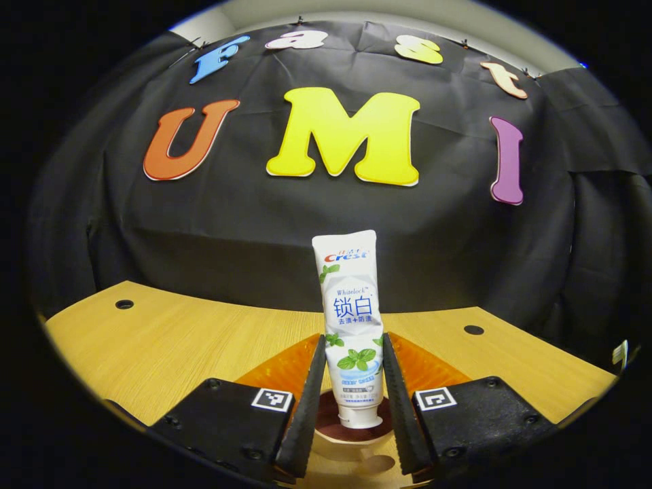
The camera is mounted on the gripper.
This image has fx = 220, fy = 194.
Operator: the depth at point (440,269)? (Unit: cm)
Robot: Somewhere near 48.0 cm.
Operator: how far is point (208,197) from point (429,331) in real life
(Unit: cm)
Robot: My estimate is 61.6 cm.
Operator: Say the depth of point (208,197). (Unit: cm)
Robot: Estimated at 45.3 cm.
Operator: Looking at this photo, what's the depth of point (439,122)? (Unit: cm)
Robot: Depth: 41.8 cm.
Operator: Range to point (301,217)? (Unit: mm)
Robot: Approximately 458 mm.
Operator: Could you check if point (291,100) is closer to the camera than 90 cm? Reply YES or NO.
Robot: YES
